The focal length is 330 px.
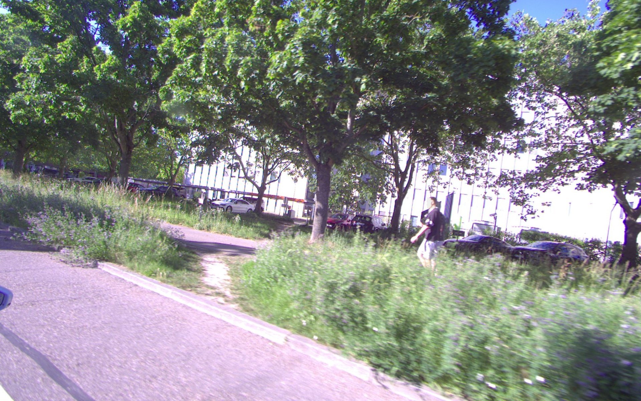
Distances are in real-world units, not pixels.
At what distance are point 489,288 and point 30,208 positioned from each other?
9.95 metres

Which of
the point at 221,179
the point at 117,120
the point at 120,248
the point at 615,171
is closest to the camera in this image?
the point at 120,248

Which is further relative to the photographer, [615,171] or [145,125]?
[145,125]

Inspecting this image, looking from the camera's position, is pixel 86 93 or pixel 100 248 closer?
pixel 100 248

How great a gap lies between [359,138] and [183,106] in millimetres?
5619

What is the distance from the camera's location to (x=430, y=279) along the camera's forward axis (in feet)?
15.3

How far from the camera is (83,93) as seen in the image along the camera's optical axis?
44.1ft

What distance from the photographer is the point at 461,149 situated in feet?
43.9

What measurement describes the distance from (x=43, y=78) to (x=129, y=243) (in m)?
10.5

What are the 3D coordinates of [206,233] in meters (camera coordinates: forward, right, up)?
(11.55, -4.06, -0.82)

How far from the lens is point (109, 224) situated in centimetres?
670

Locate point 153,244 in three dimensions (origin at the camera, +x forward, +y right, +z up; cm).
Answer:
(590, -302, -60)

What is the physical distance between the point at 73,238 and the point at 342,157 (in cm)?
851

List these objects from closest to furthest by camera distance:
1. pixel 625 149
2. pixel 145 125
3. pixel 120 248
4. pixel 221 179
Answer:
pixel 120 248 → pixel 625 149 → pixel 145 125 → pixel 221 179

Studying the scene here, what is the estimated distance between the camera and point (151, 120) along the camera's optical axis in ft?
66.5

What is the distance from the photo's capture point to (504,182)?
1864 cm

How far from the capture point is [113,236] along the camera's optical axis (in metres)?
6.21

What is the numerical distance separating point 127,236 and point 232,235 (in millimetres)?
6021

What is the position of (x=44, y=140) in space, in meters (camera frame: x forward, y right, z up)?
(21.52, -18.15, 4.31)

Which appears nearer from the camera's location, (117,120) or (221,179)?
(117,120)

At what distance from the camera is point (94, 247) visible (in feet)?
18.7

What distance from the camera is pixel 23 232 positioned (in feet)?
23.0

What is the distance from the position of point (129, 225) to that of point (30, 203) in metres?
4.01
